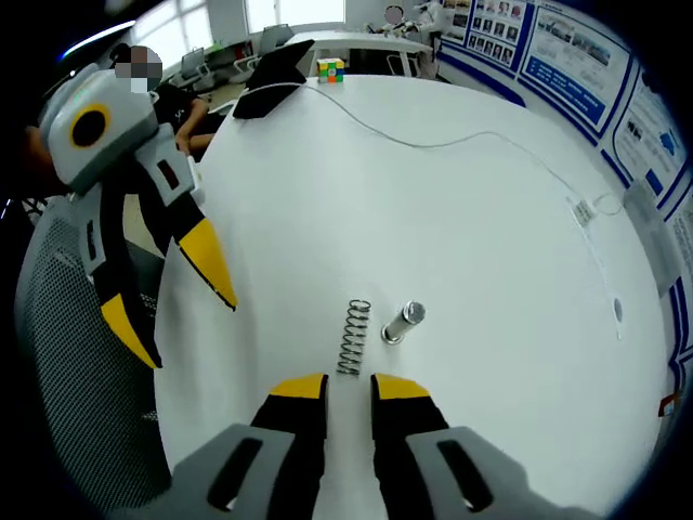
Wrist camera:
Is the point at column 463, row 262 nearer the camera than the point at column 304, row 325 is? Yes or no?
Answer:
No
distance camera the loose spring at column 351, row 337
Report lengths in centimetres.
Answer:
15.5 centimeters
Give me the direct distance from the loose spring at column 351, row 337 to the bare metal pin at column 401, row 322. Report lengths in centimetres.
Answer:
5.4 centimeters
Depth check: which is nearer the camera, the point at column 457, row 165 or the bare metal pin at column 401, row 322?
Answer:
The bare metal pin at column 401, row 322
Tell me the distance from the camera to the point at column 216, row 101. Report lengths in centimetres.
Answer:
203.6 centimeters
